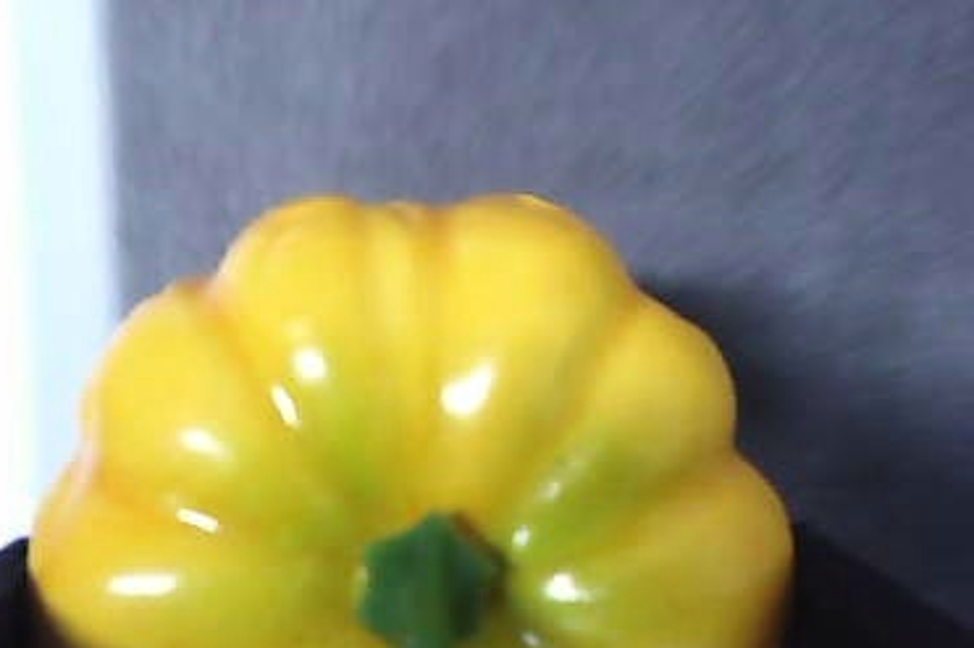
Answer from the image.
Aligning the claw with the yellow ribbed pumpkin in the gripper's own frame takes 0 centimeters left and 2 centimeters up.
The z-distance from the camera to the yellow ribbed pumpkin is 10 centimeters.
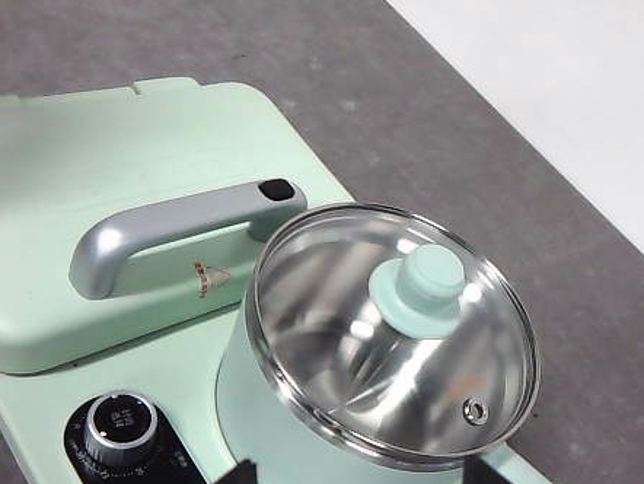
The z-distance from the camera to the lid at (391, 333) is 32 centimeters.
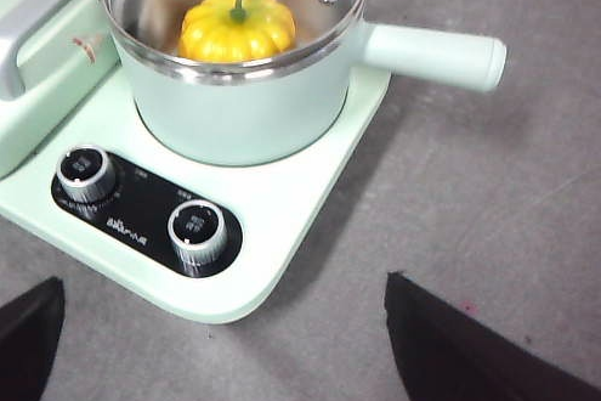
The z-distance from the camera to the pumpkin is 36 centimeters.
